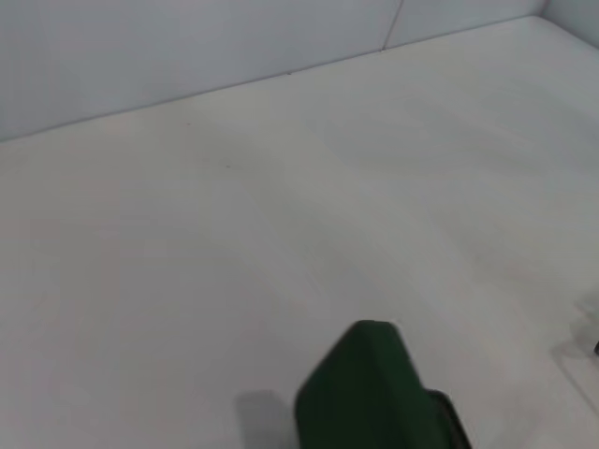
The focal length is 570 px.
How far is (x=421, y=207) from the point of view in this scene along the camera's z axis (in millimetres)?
454

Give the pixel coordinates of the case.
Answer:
[370,393]

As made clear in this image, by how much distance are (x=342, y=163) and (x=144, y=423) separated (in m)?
0.261

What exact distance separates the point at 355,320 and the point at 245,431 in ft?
0.336

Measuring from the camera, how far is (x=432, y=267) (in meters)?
0.412

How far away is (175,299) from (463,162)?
0.973 ft

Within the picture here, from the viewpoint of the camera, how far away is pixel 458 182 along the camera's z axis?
489 mm

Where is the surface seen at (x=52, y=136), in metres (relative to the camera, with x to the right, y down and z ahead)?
(-0.173, -0.066, 0.413)

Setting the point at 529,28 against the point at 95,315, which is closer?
the point at 95,315

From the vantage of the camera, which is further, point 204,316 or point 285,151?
point 285,151

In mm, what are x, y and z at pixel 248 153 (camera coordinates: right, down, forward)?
(-36, -58, 451)

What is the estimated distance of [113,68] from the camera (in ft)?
1.327

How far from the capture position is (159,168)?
419 millimetres

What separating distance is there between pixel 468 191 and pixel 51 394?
0.351 meters

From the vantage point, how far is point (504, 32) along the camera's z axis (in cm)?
73.7

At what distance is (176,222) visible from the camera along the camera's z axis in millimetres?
389

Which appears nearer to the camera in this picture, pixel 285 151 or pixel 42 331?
pixel 42 331

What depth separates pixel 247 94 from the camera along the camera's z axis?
0.502 meters
